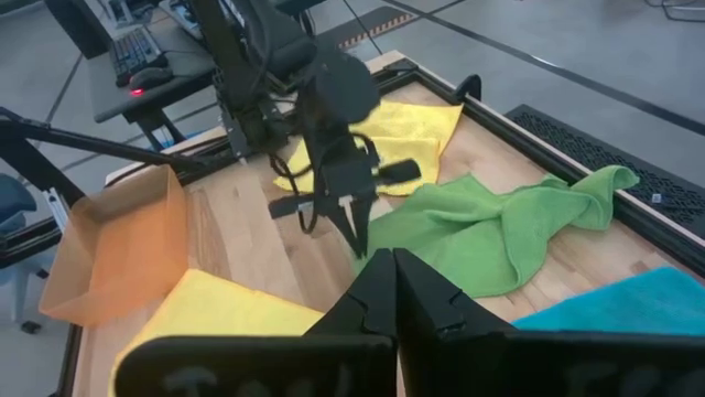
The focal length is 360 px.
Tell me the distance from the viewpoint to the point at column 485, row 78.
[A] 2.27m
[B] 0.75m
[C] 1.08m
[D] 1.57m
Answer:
A
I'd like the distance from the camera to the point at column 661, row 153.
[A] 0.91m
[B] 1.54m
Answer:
B
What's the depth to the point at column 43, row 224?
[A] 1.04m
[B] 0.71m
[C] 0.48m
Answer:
B
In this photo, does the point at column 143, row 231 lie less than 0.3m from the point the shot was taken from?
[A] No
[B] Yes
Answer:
A
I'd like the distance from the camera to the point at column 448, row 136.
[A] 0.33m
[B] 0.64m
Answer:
B
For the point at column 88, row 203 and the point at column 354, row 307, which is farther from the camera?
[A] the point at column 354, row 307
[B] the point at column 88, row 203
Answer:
B
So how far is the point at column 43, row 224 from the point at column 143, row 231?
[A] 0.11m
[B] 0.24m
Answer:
B
